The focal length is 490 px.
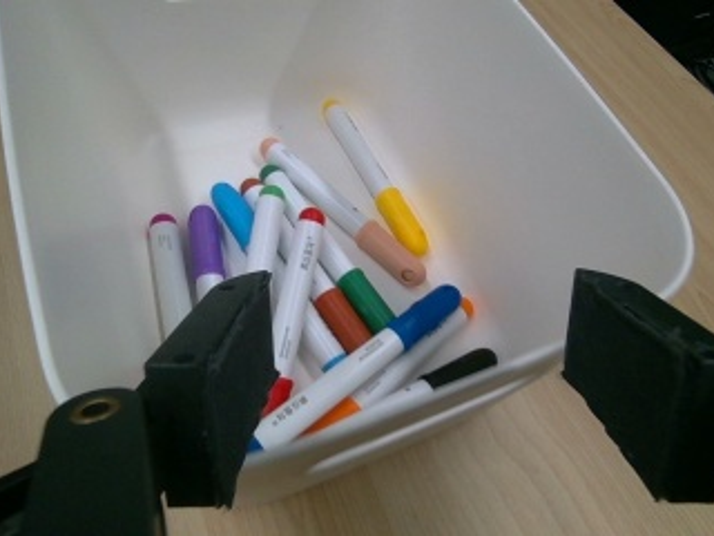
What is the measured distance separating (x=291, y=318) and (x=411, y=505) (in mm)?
107

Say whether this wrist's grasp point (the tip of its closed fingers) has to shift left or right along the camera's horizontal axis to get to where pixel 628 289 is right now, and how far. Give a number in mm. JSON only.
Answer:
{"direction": "right", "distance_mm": 36}

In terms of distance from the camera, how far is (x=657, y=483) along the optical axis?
0.235ft

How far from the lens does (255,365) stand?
87 mm

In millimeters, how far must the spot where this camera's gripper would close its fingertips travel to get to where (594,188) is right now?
106

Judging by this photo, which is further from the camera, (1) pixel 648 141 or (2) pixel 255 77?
(1) pixel 648 141

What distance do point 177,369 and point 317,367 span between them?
0.186 meters

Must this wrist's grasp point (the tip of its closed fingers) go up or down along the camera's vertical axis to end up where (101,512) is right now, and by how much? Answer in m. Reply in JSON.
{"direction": "down", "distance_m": 0.019}

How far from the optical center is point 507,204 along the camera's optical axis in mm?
233

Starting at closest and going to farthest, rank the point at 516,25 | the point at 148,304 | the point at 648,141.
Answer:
the point at 516,25 → the point at 148,304 → the point at 648,141

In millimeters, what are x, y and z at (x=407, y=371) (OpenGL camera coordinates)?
(26, -53, -248)

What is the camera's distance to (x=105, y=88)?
268 millimetres

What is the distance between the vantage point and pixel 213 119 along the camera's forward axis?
1.054 ft

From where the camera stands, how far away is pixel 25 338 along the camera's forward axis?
9.82 inches

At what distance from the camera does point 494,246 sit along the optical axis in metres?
0.253

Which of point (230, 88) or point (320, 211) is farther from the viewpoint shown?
point (230, 88)

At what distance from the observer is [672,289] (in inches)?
5.11

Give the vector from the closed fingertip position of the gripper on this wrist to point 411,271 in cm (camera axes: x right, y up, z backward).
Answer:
(1.7, 0.5, -16.2)

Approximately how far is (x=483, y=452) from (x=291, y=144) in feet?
0.735

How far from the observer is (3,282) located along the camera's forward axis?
0.262m

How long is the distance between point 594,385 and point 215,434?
0.068m

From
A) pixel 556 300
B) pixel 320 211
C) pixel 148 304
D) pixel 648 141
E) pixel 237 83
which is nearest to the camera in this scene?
pixel 556 300

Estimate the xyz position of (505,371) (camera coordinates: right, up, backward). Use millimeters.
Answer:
(35, -24, -112)

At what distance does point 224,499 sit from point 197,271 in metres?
0.200

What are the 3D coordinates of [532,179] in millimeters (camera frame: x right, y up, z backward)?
(78, 39, -211)

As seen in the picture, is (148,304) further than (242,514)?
Yes

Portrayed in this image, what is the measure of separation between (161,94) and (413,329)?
20.7 cm
